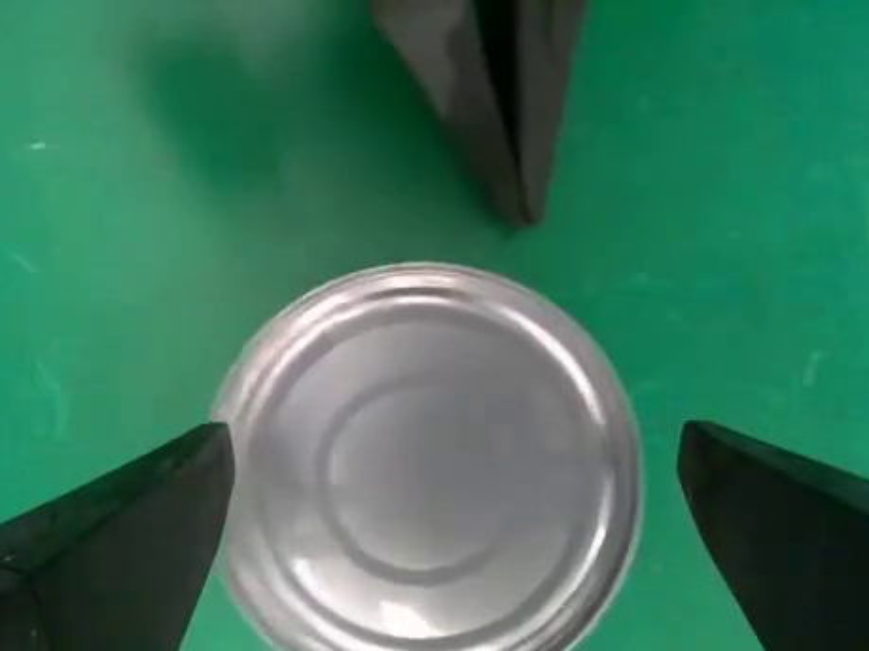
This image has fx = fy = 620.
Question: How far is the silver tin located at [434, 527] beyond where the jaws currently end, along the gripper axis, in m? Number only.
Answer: 0.012

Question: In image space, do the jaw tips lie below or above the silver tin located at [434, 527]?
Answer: above

